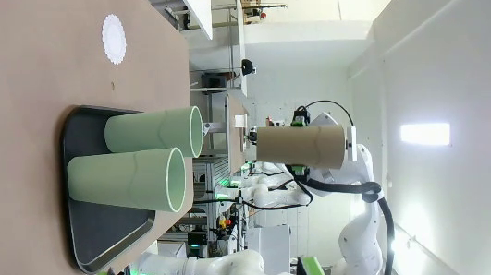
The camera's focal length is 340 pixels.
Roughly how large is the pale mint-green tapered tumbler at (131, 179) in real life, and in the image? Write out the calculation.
Actual size ~ 16.9 cm
Edges: (67, 179), (185, 179)
Apparent size = 185 - 67 = 118 px
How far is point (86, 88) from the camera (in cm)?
50.9
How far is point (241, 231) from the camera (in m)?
2.875
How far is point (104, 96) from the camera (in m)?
0.565
